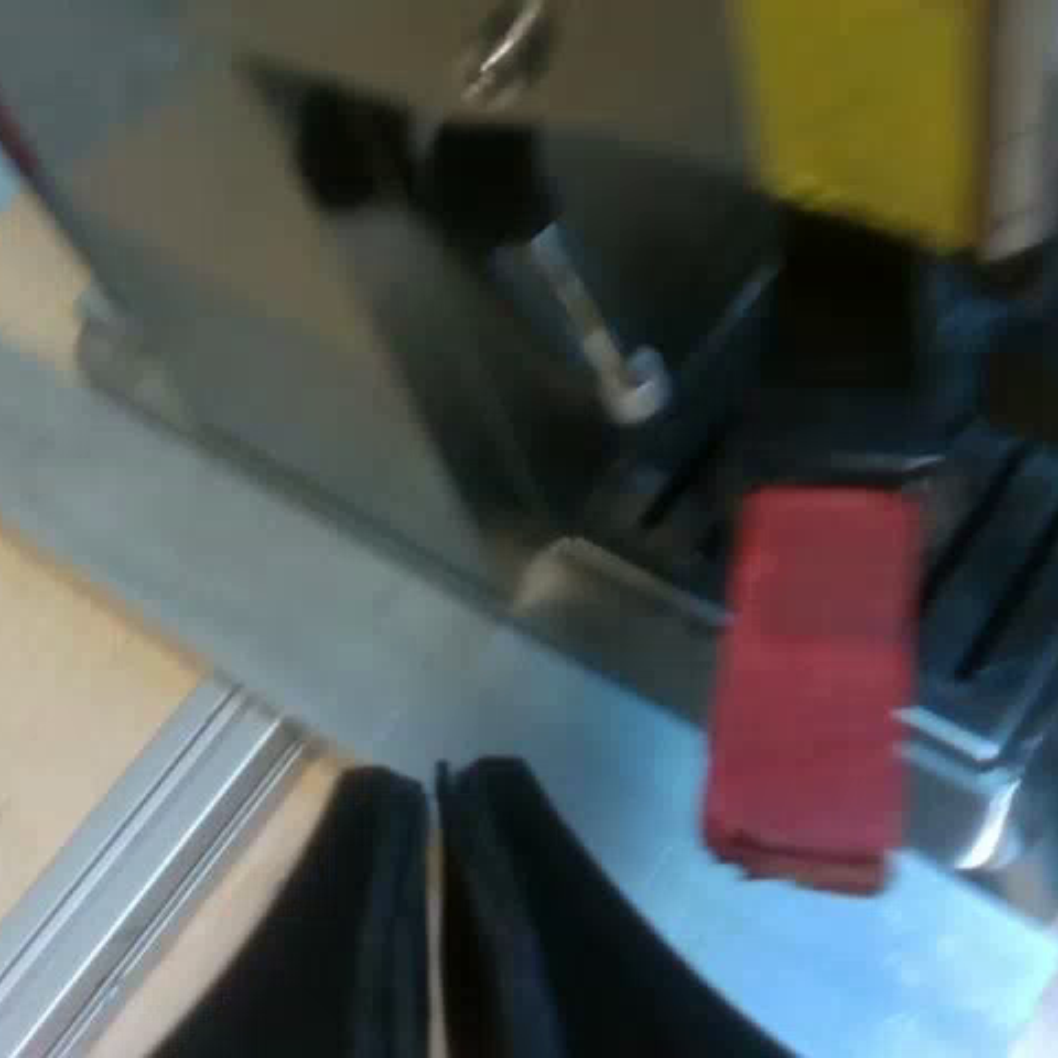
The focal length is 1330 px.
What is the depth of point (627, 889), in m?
0.090
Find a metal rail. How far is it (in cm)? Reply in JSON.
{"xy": [109, 860], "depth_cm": 36.4}
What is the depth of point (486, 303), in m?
0.272
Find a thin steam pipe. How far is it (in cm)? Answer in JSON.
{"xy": [594, 331], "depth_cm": 29.4}
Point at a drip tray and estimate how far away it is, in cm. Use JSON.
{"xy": [990, 640], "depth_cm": 29.3}
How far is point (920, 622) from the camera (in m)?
0.299
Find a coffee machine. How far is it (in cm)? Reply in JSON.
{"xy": [329, 331], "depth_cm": 27.5}
